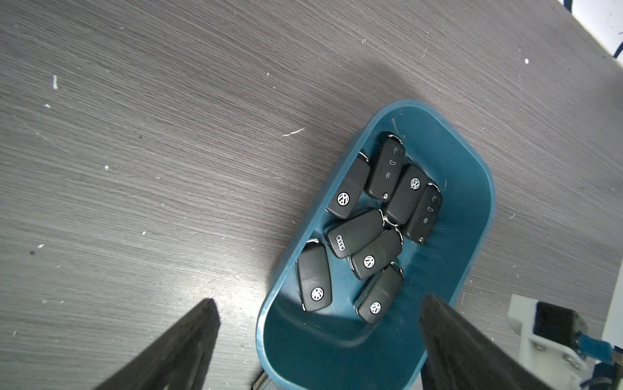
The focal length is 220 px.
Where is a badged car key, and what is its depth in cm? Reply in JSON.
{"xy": [351, 234], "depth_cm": 22.2}
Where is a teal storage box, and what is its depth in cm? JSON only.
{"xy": [321, 350], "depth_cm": 22.4}
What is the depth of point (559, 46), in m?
0.34
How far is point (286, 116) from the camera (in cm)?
22.1
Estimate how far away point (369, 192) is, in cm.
22.9
